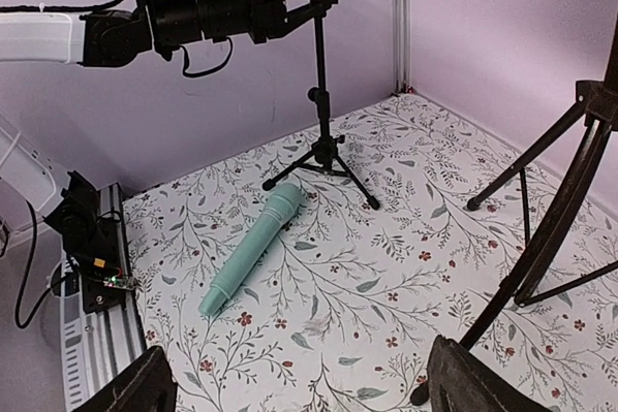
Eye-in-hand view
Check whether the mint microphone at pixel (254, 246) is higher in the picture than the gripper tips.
yes

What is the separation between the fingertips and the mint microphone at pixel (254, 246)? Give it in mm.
380

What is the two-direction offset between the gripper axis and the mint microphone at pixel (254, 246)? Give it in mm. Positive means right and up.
(-57, -186)

